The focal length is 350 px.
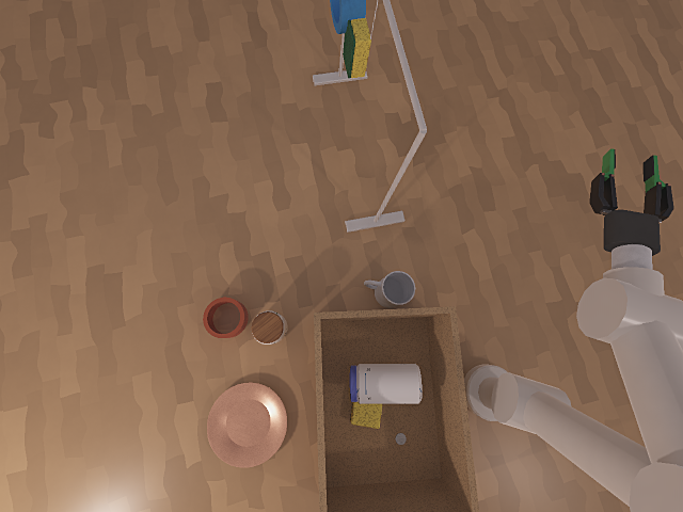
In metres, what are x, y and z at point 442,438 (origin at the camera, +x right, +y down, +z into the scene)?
(0.232, 0.422, 0.809)

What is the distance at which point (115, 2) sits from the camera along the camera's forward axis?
104.0cm

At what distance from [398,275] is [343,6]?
57.3cm

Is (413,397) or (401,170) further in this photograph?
(413,397)

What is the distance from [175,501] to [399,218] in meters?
0.85

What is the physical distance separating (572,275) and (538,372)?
28.4 centimetres

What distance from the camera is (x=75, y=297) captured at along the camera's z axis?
85.2 cm

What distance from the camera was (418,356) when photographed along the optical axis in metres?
0.88

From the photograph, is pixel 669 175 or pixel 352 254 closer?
pixel 352 254

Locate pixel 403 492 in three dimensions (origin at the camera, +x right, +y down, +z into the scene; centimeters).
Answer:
(13.5, 51.2, 75.9)

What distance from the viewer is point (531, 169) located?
102.1 cm

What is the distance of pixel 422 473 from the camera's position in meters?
0.82

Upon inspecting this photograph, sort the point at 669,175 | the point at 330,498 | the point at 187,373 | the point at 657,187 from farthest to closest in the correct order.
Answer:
1. the point at 669,175
2. the point at 187,373
3. the point at 330,498
4. the point at 657,187

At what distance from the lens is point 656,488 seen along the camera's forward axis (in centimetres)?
37.5

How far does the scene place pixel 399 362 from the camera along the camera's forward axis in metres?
0.87

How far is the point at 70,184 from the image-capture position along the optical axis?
0.91 m

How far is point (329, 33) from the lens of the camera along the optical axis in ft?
3.52

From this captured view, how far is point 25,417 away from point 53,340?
0.17 m

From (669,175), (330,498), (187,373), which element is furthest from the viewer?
(669,175)

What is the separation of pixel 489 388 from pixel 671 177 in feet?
2.90

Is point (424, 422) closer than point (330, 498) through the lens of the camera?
No

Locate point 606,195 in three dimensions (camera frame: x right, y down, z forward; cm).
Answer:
(46.7, -10.6, 61.8)

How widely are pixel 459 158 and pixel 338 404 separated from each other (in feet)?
2.45
